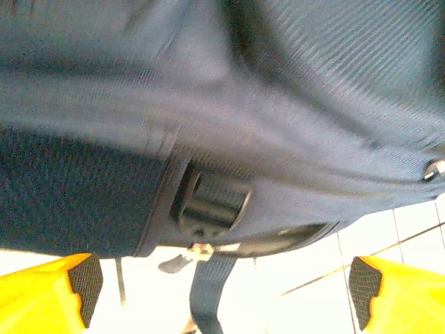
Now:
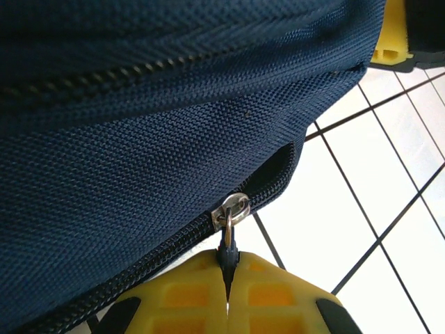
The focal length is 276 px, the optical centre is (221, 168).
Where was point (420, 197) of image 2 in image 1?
[439, 228]
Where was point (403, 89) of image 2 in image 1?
out of view
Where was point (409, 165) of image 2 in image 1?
[439, 202]
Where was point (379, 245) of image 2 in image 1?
[398, 246]
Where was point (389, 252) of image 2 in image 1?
[403, 253]
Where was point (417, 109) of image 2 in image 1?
out of view
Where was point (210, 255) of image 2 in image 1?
on the gripper
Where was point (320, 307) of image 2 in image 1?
on the gripper
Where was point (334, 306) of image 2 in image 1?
on the gripper
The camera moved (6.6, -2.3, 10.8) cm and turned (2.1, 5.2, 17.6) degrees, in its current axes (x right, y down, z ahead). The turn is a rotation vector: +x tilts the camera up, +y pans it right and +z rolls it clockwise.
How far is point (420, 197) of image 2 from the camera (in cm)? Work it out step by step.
In image 1: (439, 228)
Lens distortion: small
Corrected for the turn = (439, 228) rotated by (-2.1, -5.2, -17.6) degrees = (411, 173)
Disparity in y = 173 − 197 = -24 px
Pixels from centre = 173 − 168 = 5 px
Depth = (focal length × move down − pixels from centre × move ahead) / disparity = (276 × (-2.3) − 5 × 10.8) / (-24) = (-634.8 − 54) / (-24) = -688.8 / (-24) = 28.7 cm
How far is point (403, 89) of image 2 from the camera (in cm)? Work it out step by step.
In image 1: out of view, so can't triangulate
Depth by eye ≈ 34.4 cm
